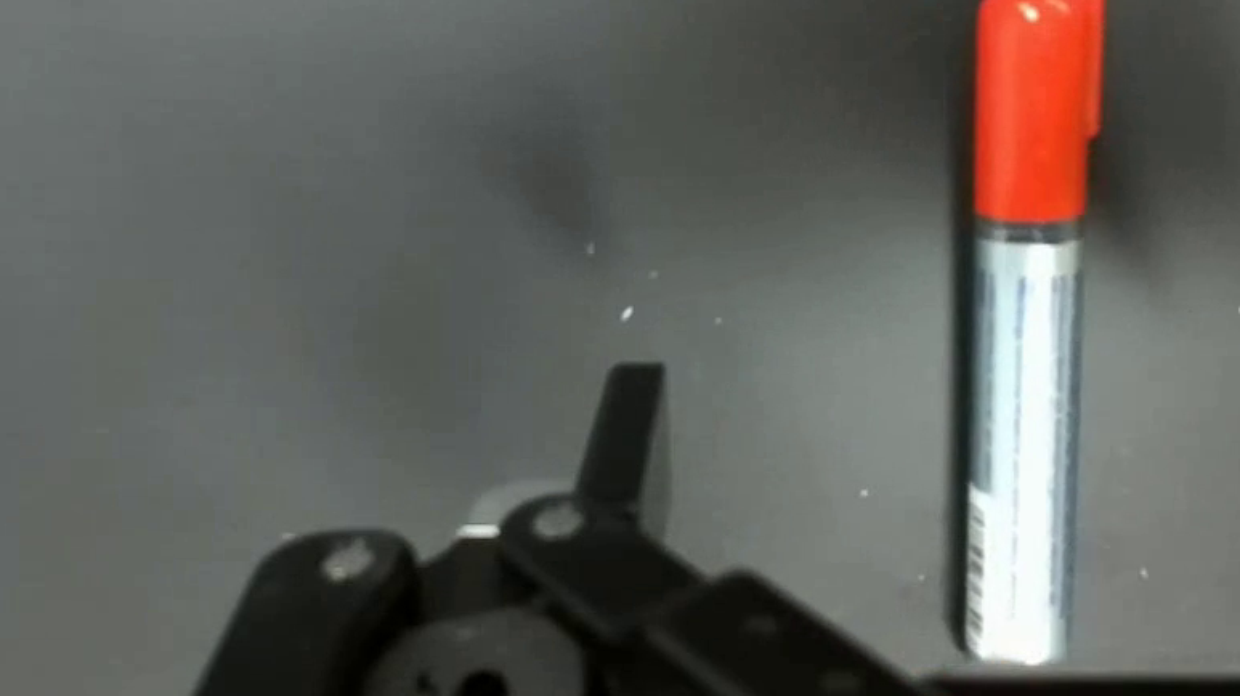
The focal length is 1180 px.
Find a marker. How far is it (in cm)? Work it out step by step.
Location: (1038, 20)
Endpoints: (975, 311), (1081, 315)
Apparent size = sqrt((1081 - 975)**2 + (315 - 311)**2) = 106 px
Actual size ~ 1.8 cm
Depth = focal length * actual size / apparent size = 1180 * 1.8 / 106 = 20.0 cm
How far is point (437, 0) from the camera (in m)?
0.189
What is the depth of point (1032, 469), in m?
0.207
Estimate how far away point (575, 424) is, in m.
0.212
